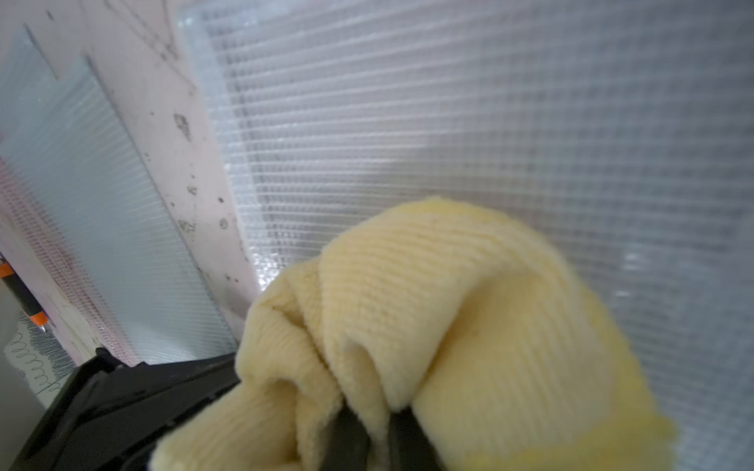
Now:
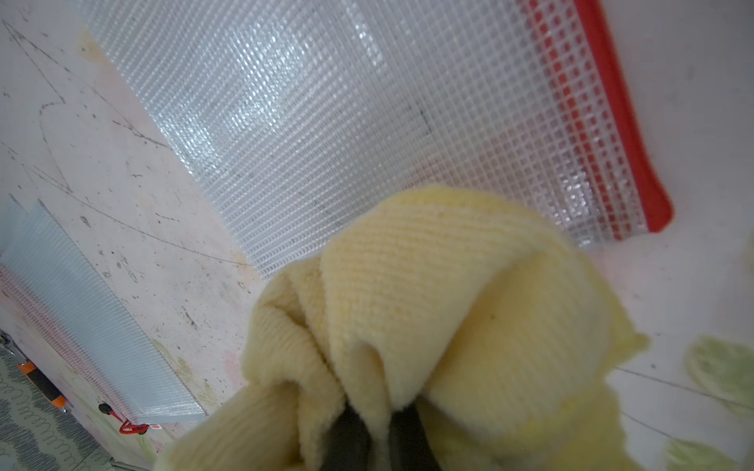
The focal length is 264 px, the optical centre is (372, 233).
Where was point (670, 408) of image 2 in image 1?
out of view
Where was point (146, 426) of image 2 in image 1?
hidden
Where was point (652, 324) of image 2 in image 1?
out of view
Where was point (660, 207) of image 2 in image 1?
out of view
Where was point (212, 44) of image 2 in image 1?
out of view
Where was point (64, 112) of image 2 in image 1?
out of view
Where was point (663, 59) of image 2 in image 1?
out of view
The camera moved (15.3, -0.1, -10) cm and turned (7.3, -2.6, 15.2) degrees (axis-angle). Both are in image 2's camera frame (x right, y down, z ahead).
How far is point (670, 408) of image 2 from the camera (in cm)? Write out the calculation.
In image 1: out of view, so can't triangulate
Estimated depth ≈ 10.6 cm
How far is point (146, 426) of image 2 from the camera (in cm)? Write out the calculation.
In image 1: hidden, so can't triangulate
Estimated depth ≈ 36.3 cm
